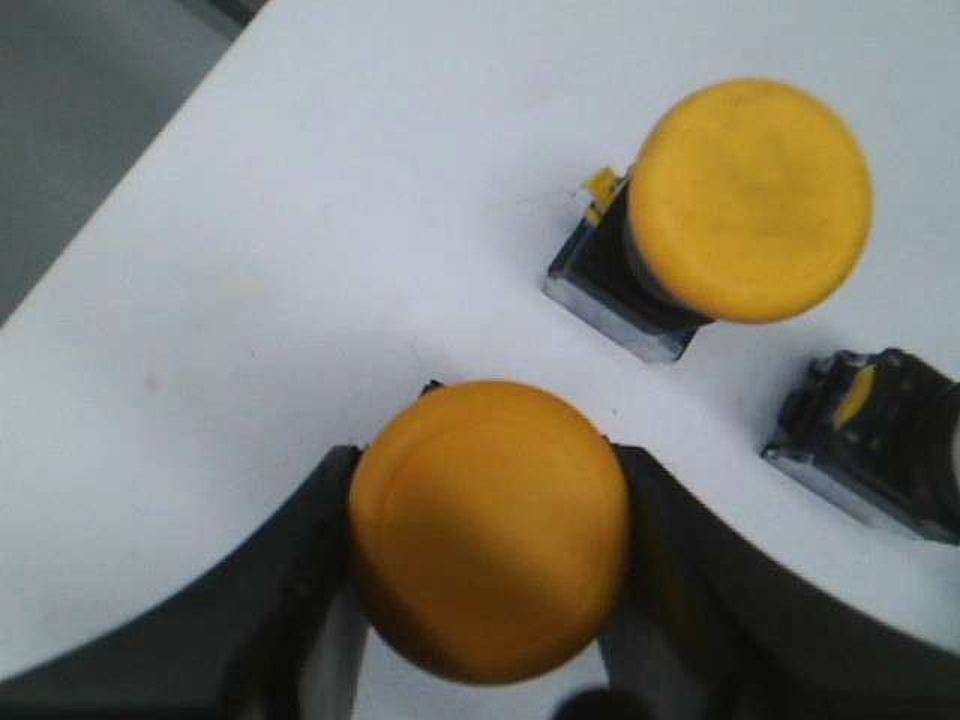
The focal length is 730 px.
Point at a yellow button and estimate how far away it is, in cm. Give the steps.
Position in the image: (488, 548)
Endpoints: (489, 381), (489, 684)
Apparent size = 684 - 381 = 303 px
Actual size ≈ 4.0 cm
Depth = focal length * actual size / apparent size = 730 * 4.0 / 303 = 9.6 cm
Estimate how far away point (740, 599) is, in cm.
7.6
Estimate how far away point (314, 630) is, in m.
0.08
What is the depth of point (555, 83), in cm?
19.2
